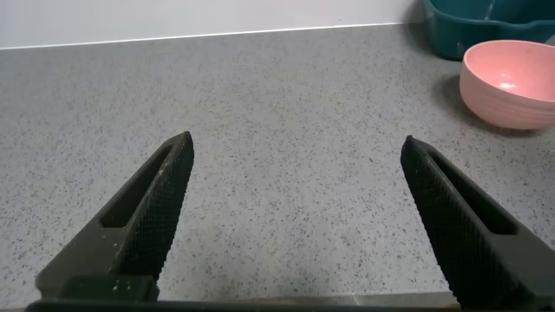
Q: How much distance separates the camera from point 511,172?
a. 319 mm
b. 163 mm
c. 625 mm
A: a. 319 mm
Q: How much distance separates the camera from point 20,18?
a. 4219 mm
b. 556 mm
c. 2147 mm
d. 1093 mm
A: b. 556 mm
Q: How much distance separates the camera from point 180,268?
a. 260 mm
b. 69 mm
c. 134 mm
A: a. 260 mm
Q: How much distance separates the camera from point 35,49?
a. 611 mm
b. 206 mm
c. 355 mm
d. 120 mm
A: a. 611 mm
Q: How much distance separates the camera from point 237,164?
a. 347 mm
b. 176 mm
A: a. 347 mm
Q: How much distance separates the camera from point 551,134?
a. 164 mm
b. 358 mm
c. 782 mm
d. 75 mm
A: b. 358 mm
